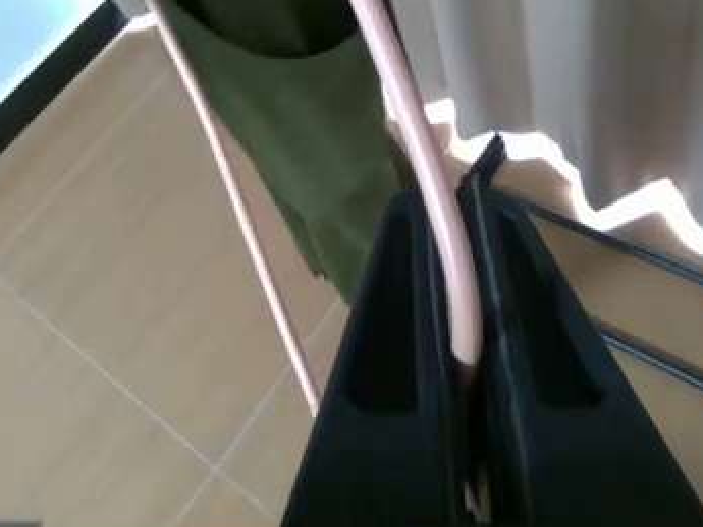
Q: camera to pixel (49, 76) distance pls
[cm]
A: 184 centimeters
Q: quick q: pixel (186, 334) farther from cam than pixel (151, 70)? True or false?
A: false
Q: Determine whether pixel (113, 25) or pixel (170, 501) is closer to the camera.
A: pixel (170, 501)
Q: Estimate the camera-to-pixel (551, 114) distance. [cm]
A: 116 centimeters
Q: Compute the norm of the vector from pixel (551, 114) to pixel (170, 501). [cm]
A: 96 centimeters
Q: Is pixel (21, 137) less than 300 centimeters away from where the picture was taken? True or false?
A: true
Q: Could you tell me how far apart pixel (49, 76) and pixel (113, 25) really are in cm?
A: 22 centimeters
